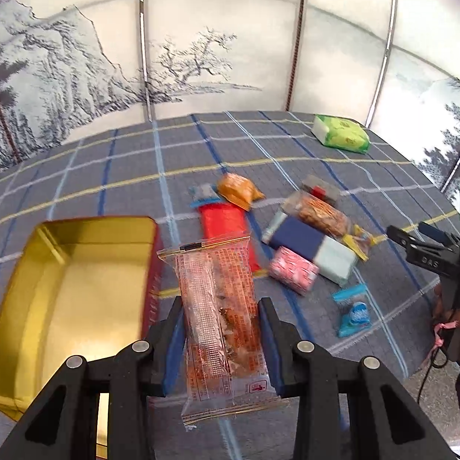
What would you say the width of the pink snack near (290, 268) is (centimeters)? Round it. 3
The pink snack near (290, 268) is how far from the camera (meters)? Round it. 0.23
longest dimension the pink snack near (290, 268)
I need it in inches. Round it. 2
